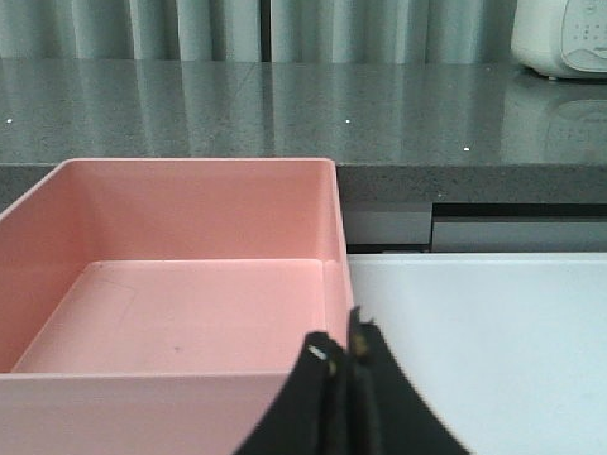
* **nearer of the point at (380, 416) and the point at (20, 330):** point at (380, 416)
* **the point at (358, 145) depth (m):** 0.639
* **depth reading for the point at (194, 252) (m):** 0.594
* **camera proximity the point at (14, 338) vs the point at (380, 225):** point at (14, 338)
